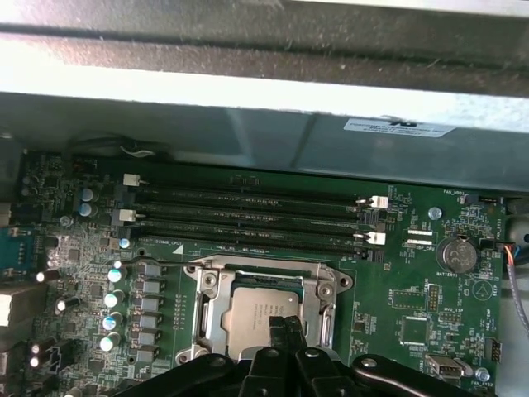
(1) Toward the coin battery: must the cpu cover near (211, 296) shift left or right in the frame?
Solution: right
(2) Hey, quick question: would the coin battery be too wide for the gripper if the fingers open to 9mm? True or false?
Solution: True.
